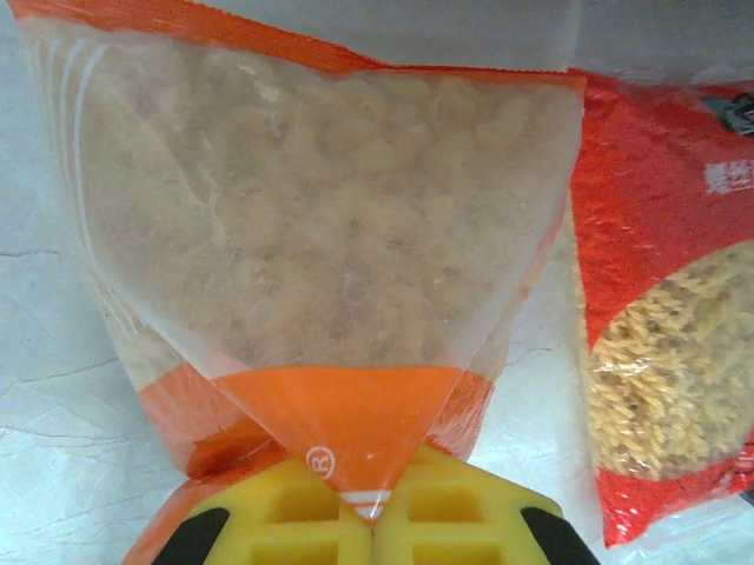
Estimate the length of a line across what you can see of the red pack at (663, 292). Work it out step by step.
Real size ≈ 20.1 cm
Edge pixels: (663, 86), (663, 516)
Apparent size = 516 - 86 = 430 px
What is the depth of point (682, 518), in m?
0.255
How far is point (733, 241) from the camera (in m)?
0.198
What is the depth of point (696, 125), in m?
0.197
